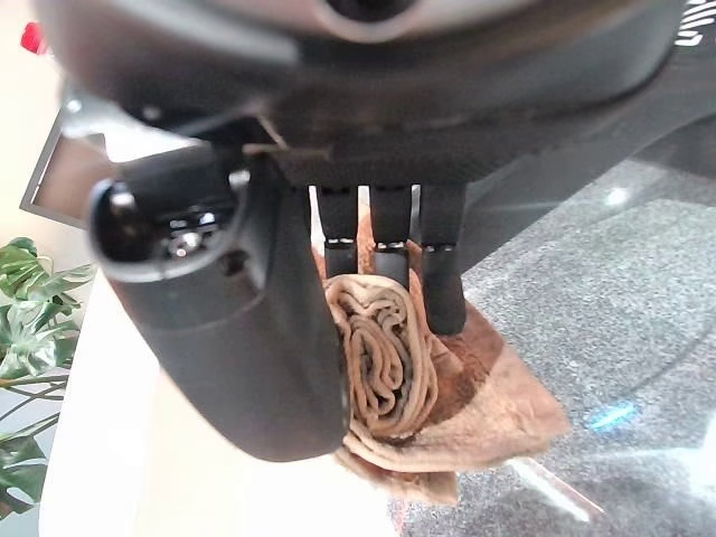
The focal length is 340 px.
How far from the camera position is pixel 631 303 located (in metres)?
0.417

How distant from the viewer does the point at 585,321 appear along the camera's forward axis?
1.443 feet

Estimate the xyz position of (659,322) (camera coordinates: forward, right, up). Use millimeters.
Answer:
(392, 352, -52)

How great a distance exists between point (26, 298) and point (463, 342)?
121.6 cm

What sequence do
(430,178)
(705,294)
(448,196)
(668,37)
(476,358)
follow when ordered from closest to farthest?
(668,37)
(430,178)
(448,196)
(476,358)
(705,294)

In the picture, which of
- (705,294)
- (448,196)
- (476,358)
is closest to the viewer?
(448,196)

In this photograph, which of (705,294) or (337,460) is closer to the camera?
(337,460)

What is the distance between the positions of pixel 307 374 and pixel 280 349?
1.3 cm

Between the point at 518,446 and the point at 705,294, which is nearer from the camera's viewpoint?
the point at 518,446

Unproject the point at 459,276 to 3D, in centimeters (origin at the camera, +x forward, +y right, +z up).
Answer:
(12.0, 3.6, 0.1)

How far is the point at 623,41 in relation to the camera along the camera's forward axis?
44 millimetres

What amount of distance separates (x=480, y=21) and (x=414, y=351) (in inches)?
3.80

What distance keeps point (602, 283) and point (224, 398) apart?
0.510 metres

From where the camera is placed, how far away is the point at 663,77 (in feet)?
0.463

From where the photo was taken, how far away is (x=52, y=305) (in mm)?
911

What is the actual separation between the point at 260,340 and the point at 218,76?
4.6 cm

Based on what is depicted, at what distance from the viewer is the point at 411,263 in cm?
13.5

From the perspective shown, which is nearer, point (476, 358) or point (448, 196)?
point (448, 196)

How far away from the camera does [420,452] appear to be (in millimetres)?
119

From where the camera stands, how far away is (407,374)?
11.9 cm

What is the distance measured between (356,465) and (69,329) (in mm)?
1098

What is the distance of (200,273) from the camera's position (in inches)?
2.20

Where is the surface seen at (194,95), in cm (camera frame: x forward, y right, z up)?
(5.0, -2.4, 2.7)
